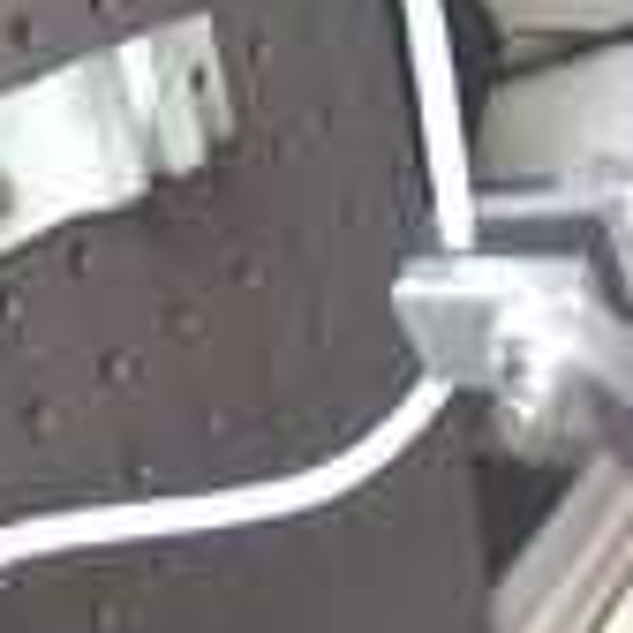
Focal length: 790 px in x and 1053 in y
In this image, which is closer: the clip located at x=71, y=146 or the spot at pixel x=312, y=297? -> the clip located at x=71, y=146
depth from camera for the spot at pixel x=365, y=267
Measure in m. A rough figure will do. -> about 0.28 m
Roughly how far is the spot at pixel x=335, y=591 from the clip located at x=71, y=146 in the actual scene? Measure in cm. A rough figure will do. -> about 15 cm
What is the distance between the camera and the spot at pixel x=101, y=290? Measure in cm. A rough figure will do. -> about 22 cm
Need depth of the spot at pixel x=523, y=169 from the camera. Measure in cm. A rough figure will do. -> about 107 cm
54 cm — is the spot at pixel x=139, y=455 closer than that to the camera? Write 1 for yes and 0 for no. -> 1
